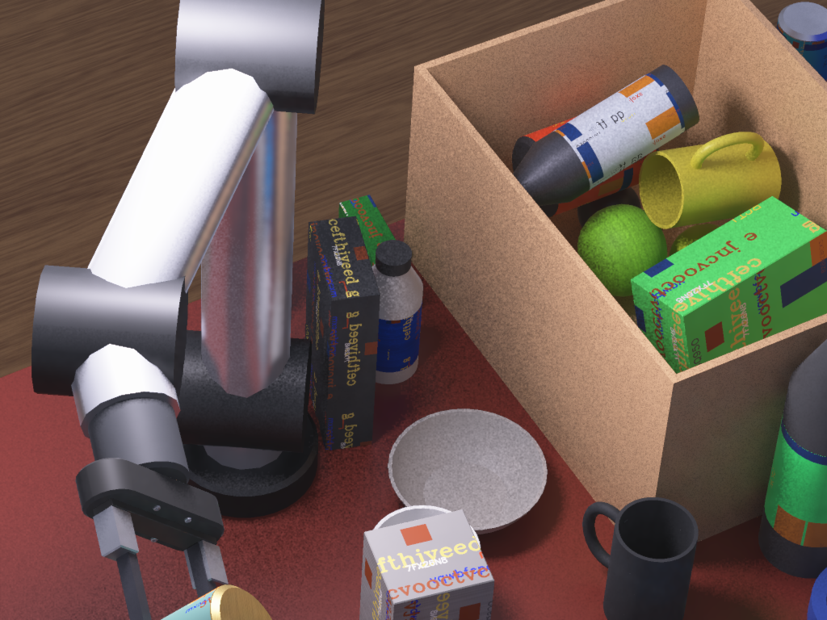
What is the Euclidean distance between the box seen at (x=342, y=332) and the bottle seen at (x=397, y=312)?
The distance is about 0.11 m.
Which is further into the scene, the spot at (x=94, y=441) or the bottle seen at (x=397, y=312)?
I think the bottle seen at (x=397, y=312).
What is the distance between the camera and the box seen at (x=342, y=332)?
Looks like 2.45 m.
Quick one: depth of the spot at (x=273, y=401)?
It's 2.43 m away.
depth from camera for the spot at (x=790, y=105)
Somewhere near 2.62 m.
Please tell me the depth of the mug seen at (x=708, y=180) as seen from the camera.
Around 2.59 m.
